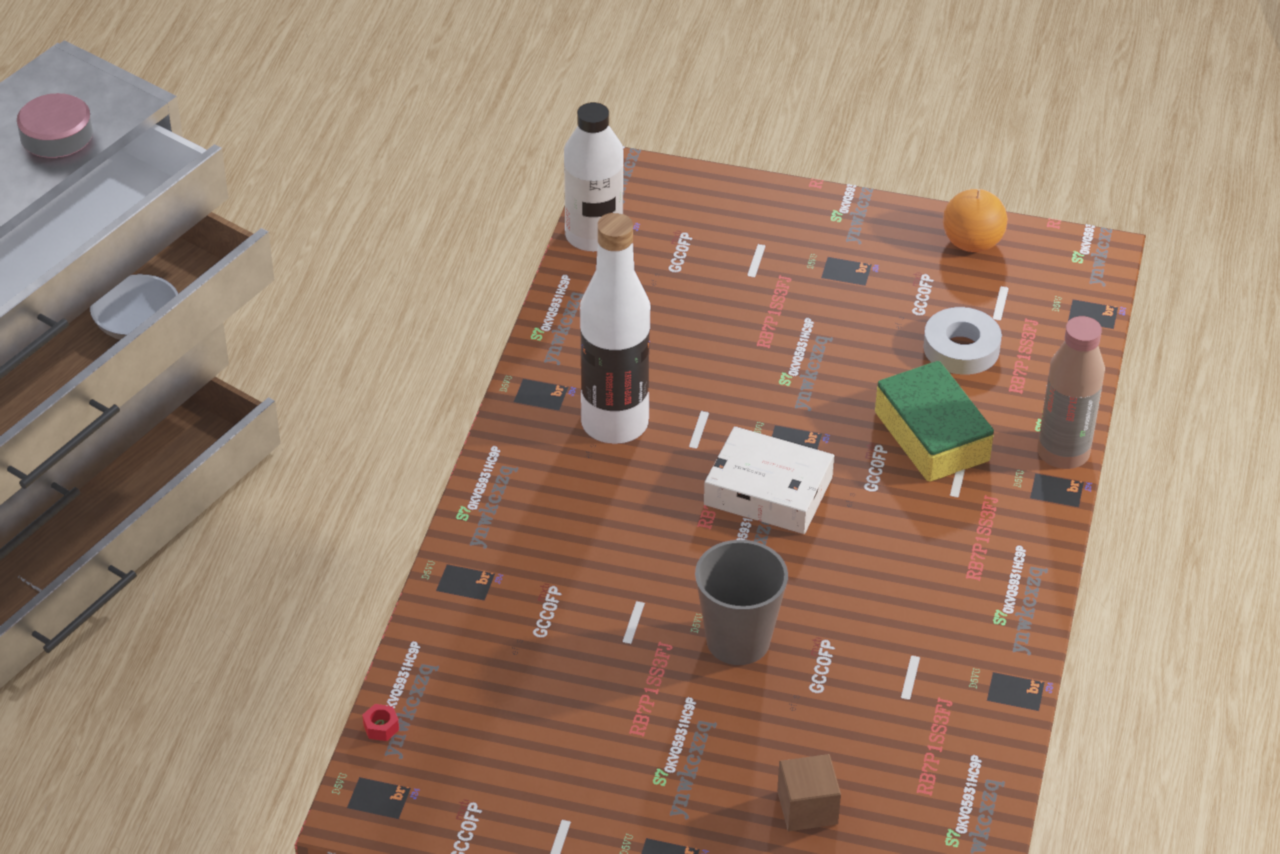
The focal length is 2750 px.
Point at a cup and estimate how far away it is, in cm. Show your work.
Location: (740, 598)
Edge pixels: (741, 540), (741, 664)
Span in pixels = 664 - 540 = 124 px
Actual span ≈ 10.2 cm
Depth = focal length * actual span / span in pixels = 2750 * 10.2 / 124 = 226.2 cm
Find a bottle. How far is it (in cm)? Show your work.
Location: (591, 175)
Edge pixels: (564, 176), (622, 176)
Span in pixels = 622 - 564 = 58 px
Actual span ≈ 5.4 cm
Depth = focal length * actual span / span in pixels = 2750 * 5.4 / 58 = 256.0 cm
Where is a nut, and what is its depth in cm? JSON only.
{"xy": [377, 715], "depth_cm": 221.9}
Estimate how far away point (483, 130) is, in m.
4.059
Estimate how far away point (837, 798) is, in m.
2.129
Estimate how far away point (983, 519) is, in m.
2.386
